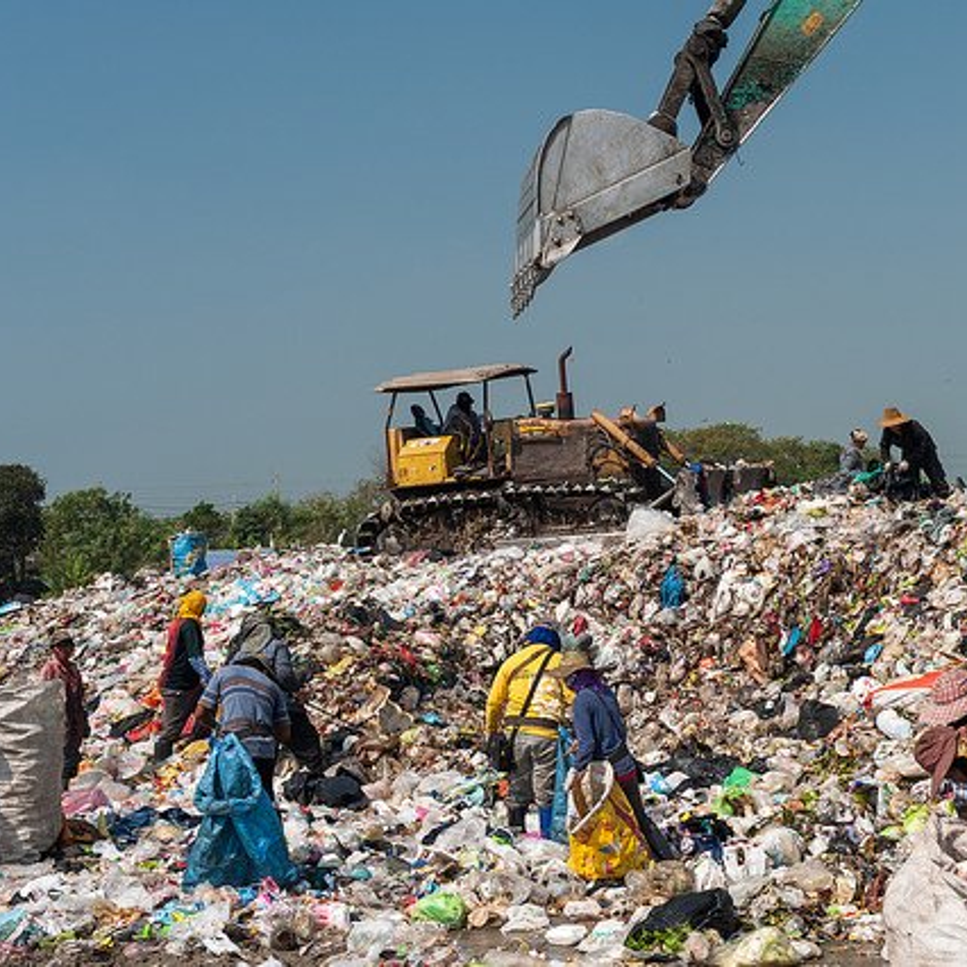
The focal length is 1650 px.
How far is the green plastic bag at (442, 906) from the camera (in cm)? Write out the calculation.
Edge pixels: (413, 904), (467, 918)
True size ≈ 24.1 cm
Size in pixels = sqrt((467 - 413)^2 + (918 - 904)^2) = 56 px
Depth = focal length * true size / size in pixels = 1650 * 24.1 / 56 = 710.1 cm
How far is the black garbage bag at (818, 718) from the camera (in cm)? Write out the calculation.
Edge pixels: (796, 720), (842, 720)
True size ≈ 29.9 cm
Size in pixels = 842 - 796 = 46 px
Depth = focal length * true size / size in pixels = 1650 * 29.9 / 46 = 1072.5 cm
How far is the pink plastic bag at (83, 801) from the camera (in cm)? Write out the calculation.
Edge pixels: (63, 814), (110, 798)
True size ≈ 29.5 cm
Size in pixels = sqrt((110 - 63)^2 + (814 - 798)^2) = 50 px
Depth = focal length * true size / size in pixels = 1650 * 29.5 / 50 = 973.5 cm
